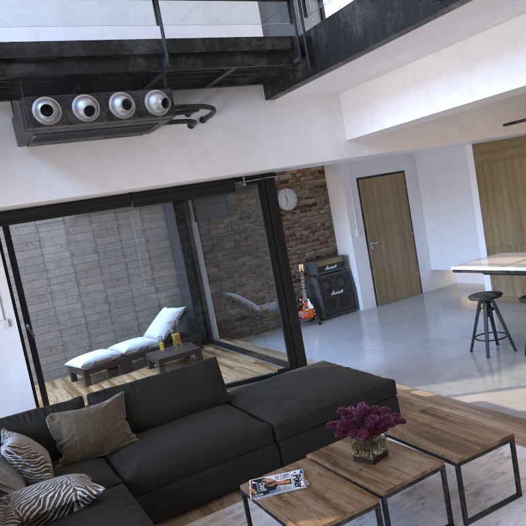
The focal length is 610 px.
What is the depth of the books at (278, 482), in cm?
303.1
